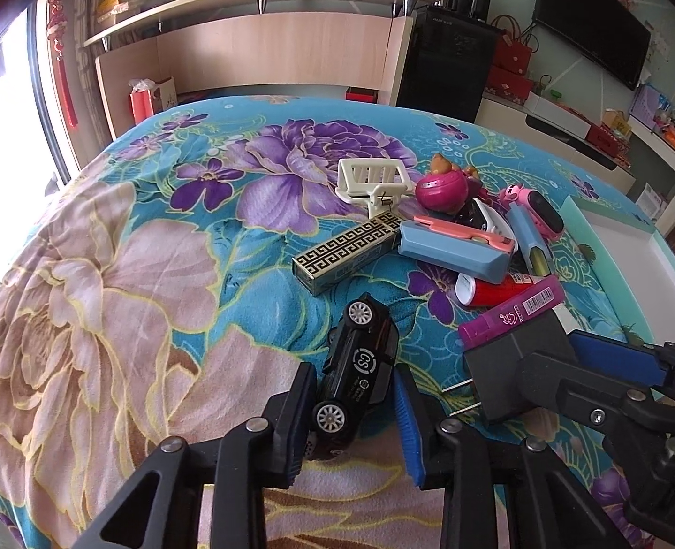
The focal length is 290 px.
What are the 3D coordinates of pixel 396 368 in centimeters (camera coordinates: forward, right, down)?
(11.1, 2.4, 3.8)

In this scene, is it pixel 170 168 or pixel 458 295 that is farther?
pixel 170 168

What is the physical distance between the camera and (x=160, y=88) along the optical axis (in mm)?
877

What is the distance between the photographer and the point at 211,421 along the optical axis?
109mm

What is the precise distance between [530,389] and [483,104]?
140.0cm

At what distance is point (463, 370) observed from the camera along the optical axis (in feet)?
0.432

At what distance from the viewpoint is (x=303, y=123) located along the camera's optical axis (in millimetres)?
314

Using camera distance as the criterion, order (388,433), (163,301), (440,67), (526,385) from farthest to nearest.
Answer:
(440,67), (163,301), (388,433), (526,385)

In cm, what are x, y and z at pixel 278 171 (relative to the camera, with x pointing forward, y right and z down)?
(23.8, -5.2, -9.0)

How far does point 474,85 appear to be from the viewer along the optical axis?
0.966 m

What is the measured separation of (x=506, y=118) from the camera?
1.062 meters

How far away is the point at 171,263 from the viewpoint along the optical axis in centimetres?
16.4

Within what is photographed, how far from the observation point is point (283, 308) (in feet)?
0.490

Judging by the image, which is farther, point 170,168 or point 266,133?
point 266,133

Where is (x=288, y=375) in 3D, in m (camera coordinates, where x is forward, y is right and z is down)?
(0.127, -0.023, 0.046)

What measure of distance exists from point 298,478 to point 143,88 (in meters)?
1.410

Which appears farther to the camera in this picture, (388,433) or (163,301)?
(163,301)

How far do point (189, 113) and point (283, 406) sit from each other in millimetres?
432

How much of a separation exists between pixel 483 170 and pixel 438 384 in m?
0.263

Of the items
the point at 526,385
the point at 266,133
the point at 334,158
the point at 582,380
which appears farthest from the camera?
the point at 266,133

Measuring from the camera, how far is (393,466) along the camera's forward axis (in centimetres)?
10.2

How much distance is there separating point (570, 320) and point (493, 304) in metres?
0.054

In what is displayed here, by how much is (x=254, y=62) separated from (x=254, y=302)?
1478 mm
